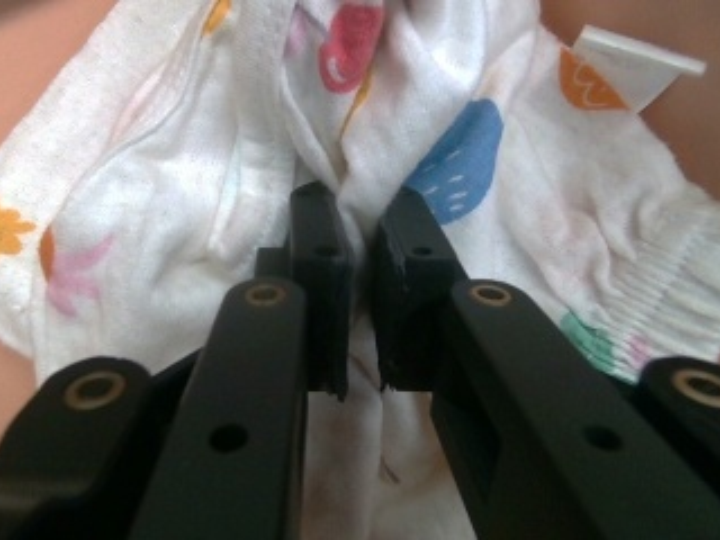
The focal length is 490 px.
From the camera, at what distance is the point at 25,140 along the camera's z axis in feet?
0.363

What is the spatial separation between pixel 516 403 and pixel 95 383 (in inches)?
2.16

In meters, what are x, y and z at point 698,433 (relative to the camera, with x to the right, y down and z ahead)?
(0.040, 0.019, 0.062)

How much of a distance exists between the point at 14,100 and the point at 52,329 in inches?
2.36

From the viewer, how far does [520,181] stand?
4.73 inches

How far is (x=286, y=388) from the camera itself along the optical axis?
2.38 inches

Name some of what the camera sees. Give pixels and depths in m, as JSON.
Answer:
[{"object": "cloth", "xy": [181, 169], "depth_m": 0.103}]

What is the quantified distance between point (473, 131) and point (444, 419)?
0.063 m

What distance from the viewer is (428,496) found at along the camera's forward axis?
4.27 inches

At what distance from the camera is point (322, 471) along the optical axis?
105mm

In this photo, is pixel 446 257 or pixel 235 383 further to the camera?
pixel 446 257

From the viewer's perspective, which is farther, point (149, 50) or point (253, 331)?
point (149, 50)

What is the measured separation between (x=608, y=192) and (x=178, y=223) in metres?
0.101

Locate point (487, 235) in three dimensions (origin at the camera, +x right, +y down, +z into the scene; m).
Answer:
(0.029, -0.008, 0.116)

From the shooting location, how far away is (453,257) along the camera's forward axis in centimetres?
8.6

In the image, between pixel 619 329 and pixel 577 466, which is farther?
pixel 619 329

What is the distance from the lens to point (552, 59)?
13.1 centimetres

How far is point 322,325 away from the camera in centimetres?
8.5
